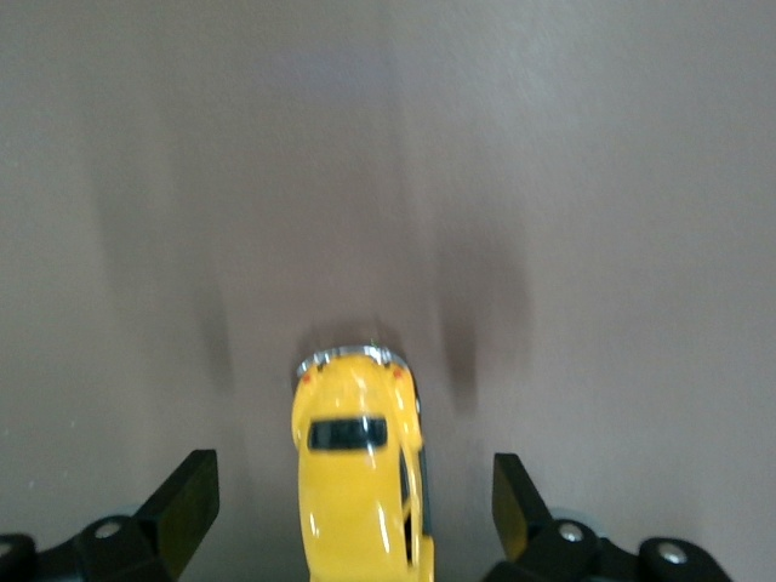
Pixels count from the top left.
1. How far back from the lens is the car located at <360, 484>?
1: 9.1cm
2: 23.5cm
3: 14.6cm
3: 14.6cm
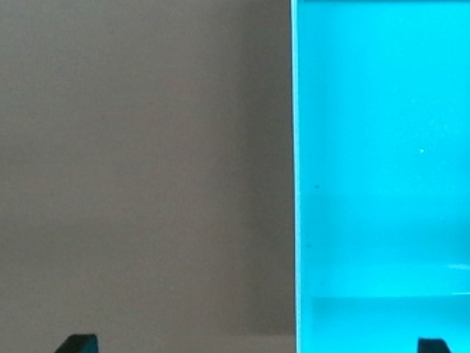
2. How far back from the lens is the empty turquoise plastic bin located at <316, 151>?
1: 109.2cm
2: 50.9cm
2: 50.9cm
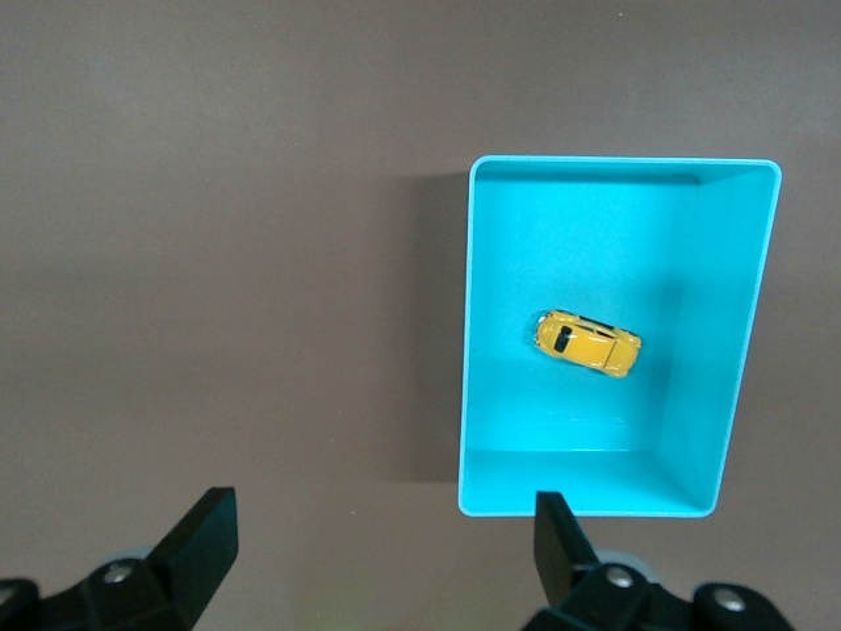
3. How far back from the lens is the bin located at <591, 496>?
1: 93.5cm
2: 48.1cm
2: 48.1cm
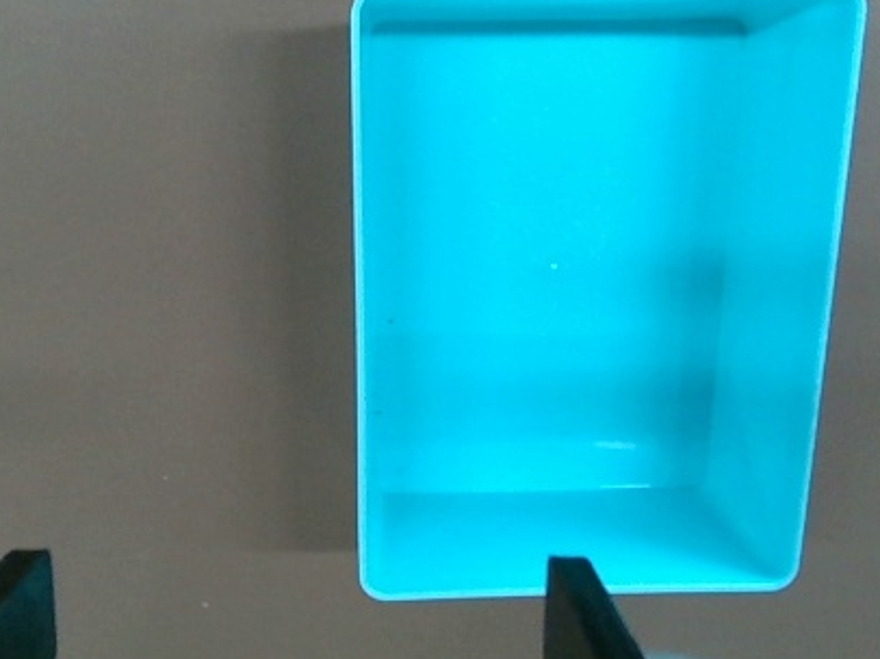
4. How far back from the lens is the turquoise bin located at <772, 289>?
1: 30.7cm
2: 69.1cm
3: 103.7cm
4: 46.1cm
4: 46.1cm
